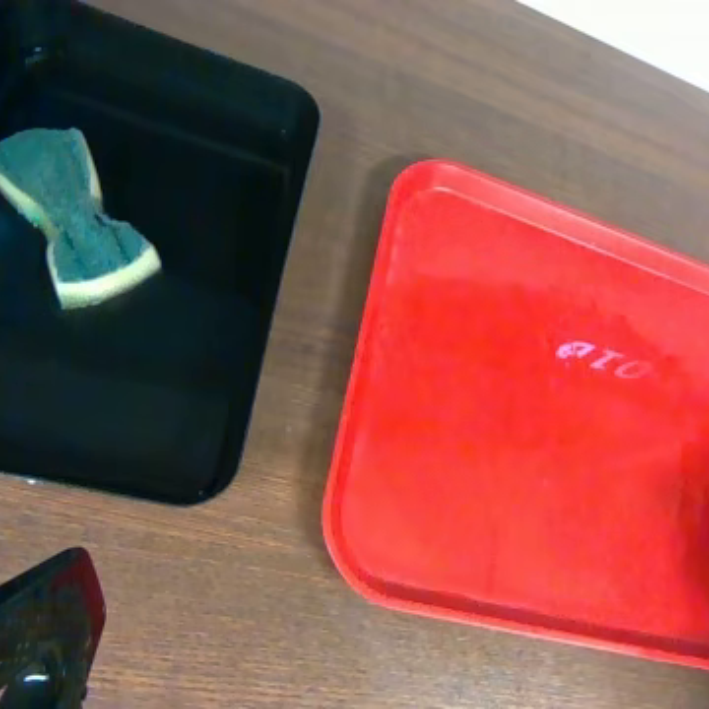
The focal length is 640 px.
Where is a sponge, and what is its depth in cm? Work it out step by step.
Pixel: (38, 166)
Opposite edges: (24, 132), (118, 294)
Size in the image = sqrt((118 - 24)^2 + (294 - 132)^2) = 187 px
True size ≈ 9.6 cm
Distance = focal length * true size / size in the image = 640 * 9.6 / 187 = 32.9 cm
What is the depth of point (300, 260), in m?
0.404
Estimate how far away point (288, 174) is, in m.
0.419
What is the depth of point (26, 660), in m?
0.080
